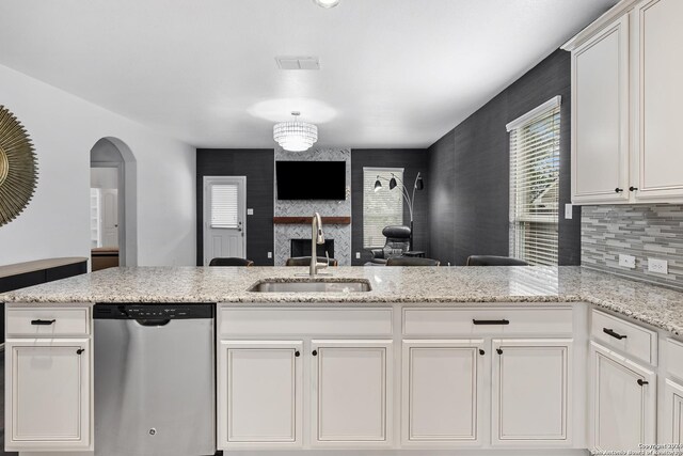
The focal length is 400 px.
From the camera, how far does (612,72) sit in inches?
76.0

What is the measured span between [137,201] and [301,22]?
165 inches

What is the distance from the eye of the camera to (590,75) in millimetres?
2109

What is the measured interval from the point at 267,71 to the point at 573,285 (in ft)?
9.69

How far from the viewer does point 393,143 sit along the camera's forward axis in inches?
287

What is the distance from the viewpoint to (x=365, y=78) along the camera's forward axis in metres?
3.74

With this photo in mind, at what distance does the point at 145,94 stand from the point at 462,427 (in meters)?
4.39

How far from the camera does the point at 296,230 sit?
794 cm

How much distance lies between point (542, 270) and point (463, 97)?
245 cm

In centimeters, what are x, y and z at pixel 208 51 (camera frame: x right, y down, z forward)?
(-105, -140, 315)

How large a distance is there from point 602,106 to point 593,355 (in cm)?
122

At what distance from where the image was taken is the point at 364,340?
181 centimetres

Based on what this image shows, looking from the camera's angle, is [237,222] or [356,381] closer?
[356,381]

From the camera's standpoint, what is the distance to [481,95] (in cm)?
425

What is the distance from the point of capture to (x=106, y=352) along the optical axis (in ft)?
5.90

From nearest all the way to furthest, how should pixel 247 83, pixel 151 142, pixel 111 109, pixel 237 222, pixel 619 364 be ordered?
pixel 619 364
pixel 247 83
pixel 111 109
pixel 151 142
pixel 237 222

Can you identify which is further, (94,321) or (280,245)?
(280,245)

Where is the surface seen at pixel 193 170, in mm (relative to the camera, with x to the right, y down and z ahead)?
(-2883, -1124, 7742)

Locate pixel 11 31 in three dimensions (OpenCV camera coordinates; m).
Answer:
(-2.38, -1.42, 2.87)

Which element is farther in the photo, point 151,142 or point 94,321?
point 151,142

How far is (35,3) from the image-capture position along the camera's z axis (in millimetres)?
2473

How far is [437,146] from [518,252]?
361 centimetres

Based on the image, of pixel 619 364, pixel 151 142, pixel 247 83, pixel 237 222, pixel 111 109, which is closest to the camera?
pixel 619 364
